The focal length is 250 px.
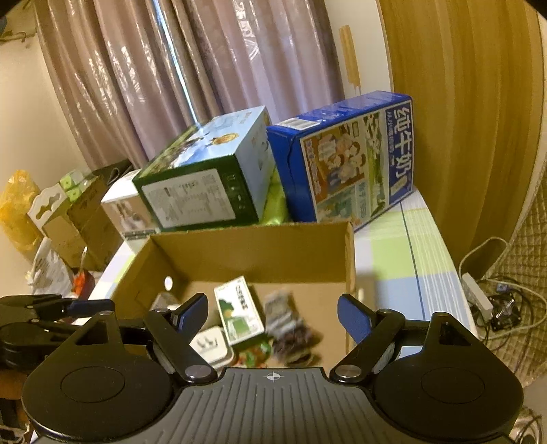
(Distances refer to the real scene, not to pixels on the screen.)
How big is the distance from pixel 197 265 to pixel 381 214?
0.376 m

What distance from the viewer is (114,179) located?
51.92 inches

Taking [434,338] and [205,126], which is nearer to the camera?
[434,338]

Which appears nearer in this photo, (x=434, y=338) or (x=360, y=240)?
(x=434, y=338)

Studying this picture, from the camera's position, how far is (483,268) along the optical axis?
0.674m

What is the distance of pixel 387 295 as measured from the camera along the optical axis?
366 mm

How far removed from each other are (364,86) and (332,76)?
0.559 metres

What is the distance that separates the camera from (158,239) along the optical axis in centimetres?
41.7

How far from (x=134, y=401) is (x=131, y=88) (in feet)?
5.446

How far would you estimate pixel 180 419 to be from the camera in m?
0.040

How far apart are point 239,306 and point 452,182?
1.955 feet

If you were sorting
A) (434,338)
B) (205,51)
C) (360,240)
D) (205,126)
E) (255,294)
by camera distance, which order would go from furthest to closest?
(205,51) > (205,126) > (360,240) > (255,294) > (434,338)

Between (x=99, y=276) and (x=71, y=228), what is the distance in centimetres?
27.8

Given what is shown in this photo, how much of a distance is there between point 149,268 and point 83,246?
0.939 metres

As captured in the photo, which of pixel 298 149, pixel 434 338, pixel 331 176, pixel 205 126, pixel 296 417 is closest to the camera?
pixel 296 417

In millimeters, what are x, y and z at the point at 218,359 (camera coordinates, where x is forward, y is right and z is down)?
(327, -77, 174)

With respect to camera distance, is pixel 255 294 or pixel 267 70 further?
pixel 267 70

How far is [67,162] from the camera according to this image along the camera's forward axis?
1464mm

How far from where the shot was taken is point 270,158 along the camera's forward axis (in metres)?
0.509

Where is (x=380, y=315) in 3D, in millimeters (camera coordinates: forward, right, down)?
(91, 42, 31)

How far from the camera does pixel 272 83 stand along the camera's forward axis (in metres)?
1.133

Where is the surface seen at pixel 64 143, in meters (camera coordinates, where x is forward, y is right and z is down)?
(1.407, -1.626, -0.719)

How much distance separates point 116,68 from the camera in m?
1.072
